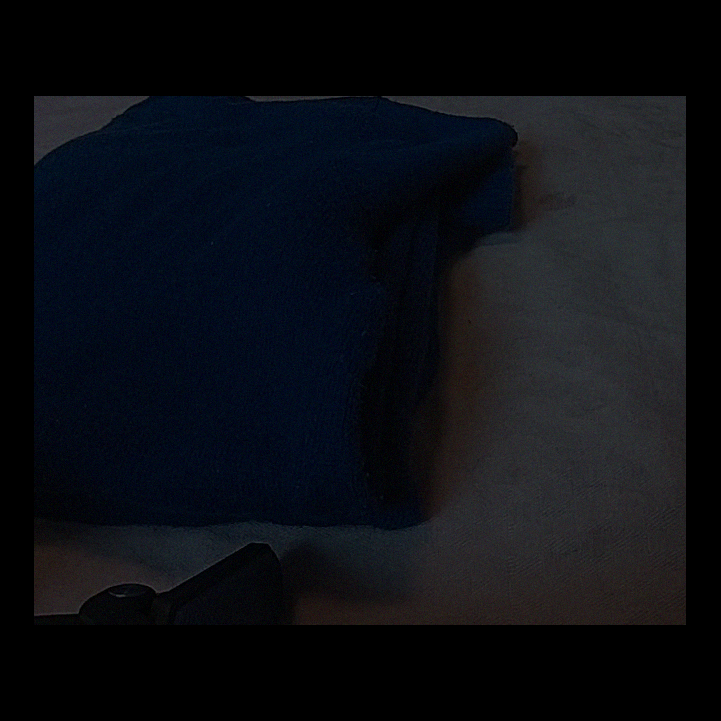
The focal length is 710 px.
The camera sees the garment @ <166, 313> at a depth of 0.193 metres.
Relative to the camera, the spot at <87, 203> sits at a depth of 0.257 metres.
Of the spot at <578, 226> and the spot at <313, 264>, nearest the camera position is the spot at <313, 264>.
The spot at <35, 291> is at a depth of 0.227 metres.
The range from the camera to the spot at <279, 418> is 0.156 metres.
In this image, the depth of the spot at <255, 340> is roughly 0.171 metres.
